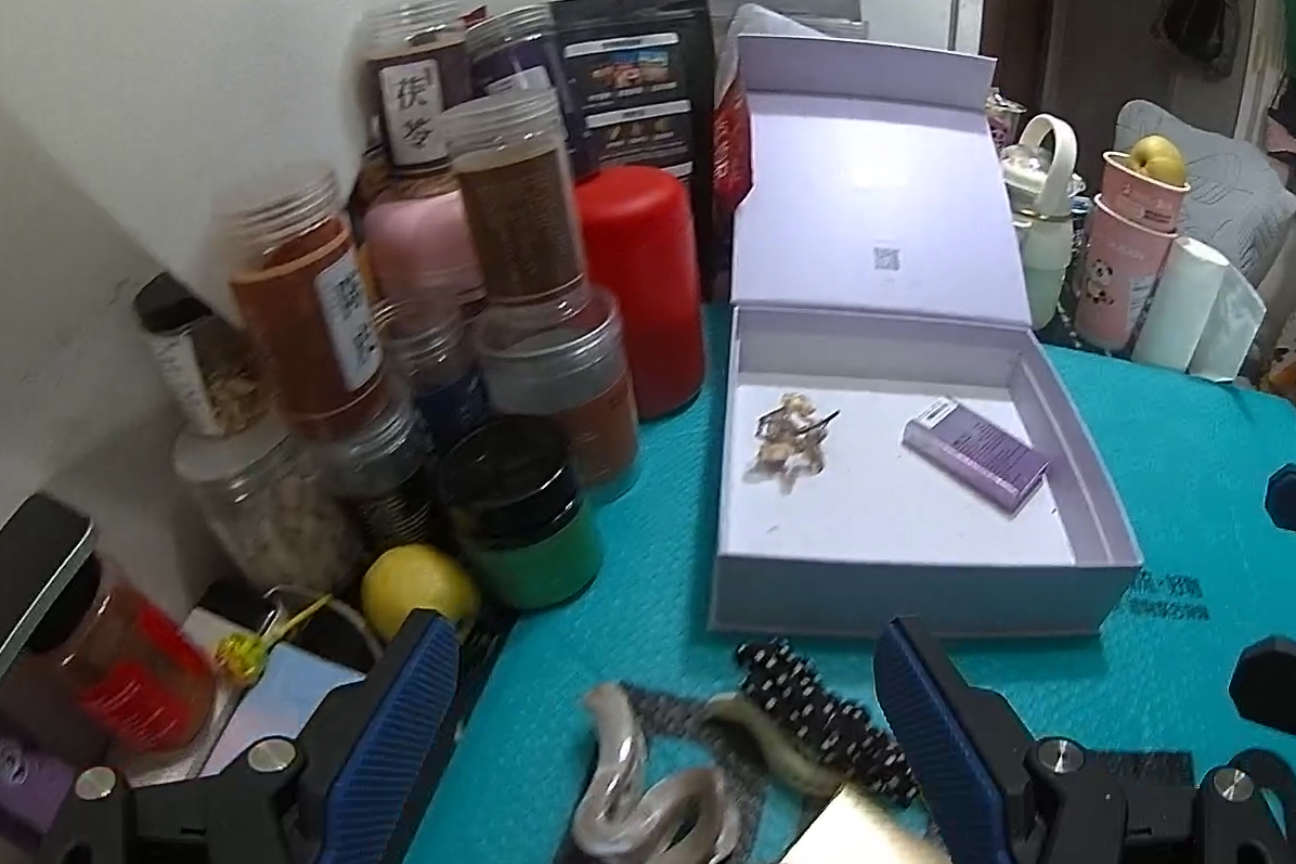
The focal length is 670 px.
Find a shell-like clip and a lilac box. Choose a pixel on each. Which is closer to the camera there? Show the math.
Shell-like clip: pixel (793, 436), depth ≈ 39.5 cm
Lilac box: pixel (923, 588), depth ≈ 28.8 cm
Depths: 28.8 < 39.5
Closer: lilac box
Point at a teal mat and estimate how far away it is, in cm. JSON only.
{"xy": [1205, 468], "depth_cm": 38.4}
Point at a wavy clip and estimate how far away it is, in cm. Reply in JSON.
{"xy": [652, 837], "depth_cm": 21.7}
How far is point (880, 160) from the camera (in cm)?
47.7
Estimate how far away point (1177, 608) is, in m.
0.302
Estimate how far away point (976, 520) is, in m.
0.367
